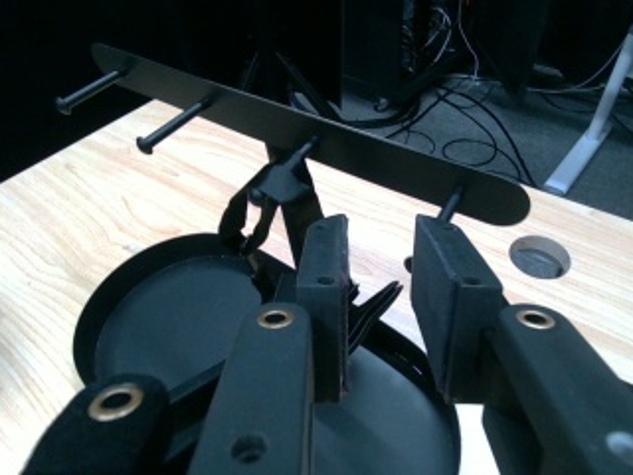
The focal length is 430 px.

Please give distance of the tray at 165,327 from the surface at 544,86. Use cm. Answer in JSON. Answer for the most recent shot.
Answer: {"result_cm": 184.0}
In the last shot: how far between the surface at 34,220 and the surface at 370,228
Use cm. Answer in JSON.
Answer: {"result_cm": 35.1}
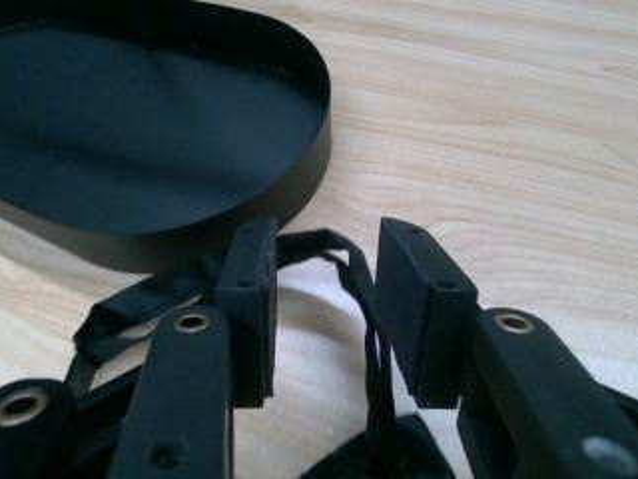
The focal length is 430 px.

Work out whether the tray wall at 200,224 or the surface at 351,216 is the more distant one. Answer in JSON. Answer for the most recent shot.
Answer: {"result": "surface at 351,216"}
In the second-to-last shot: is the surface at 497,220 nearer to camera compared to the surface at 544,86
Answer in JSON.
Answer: {"result": true}
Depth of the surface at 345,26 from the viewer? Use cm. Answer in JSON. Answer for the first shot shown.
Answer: {"result_cm": 137.0}
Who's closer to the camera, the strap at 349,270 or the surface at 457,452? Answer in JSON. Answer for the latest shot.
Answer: {"result": "surface at 457,452"}
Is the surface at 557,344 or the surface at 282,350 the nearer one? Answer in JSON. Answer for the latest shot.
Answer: {"result": "surface at 557,344"}
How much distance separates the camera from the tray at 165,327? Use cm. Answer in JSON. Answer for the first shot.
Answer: {"result_cm": 35.0}
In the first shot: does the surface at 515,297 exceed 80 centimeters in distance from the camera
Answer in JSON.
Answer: {"result": false}
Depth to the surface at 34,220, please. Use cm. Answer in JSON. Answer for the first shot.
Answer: {"result_cm": 46.7}
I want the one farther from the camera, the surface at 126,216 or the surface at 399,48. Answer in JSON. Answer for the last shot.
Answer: {"result": "surface at 399,48"}
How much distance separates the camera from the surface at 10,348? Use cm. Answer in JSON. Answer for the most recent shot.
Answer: {"result_cm": 16.2}
